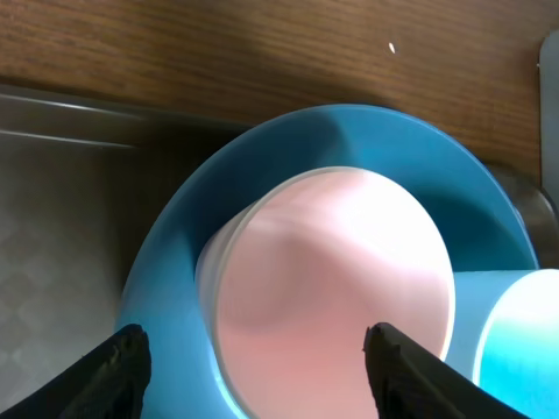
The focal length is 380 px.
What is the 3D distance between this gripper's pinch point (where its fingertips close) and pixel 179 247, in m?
0.057

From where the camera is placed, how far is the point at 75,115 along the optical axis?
157 millimetres

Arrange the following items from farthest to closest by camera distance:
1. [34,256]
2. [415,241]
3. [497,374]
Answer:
[497,374]
[34,256]
[415,241]

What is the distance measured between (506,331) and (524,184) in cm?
12.3

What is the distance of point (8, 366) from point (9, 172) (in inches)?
3.10

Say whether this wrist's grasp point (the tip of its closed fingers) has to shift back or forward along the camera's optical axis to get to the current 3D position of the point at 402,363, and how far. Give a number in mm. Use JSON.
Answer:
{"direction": "back", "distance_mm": 20}

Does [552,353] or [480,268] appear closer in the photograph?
[552,353]

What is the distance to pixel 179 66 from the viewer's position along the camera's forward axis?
18.4 centimetres

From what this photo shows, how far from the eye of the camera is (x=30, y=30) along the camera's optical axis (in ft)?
0.521

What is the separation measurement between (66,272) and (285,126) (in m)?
0.111

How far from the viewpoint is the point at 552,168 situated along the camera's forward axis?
0.275m

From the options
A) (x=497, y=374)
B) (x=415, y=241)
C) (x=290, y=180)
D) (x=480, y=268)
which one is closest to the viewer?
(x=290, y=180)

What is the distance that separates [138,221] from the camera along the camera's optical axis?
16.8cm

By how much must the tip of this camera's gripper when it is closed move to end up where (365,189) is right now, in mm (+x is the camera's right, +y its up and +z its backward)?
(33, 40, -22)

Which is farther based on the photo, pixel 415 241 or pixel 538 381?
pixel 538 381

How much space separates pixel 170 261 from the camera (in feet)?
0.448

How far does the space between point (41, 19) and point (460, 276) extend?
0.212 metres

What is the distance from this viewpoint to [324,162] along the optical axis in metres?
0.186

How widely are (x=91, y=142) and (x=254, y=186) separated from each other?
7.6 centimetres

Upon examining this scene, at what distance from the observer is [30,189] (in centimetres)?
15.2

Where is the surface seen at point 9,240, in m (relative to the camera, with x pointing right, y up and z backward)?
(-0.111, -0.013, -0.147)

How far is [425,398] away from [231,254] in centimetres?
5.2

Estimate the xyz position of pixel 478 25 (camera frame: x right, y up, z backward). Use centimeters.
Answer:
(13.6, 12.7, -26.7)

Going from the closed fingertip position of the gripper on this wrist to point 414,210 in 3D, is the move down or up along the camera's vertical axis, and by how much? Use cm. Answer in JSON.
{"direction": "up", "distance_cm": 3.4}

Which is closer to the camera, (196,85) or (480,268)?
(196,85)

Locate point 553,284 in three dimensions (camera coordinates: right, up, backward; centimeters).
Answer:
(10.1, -2.8, -14.5)

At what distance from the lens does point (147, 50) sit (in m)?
0.178
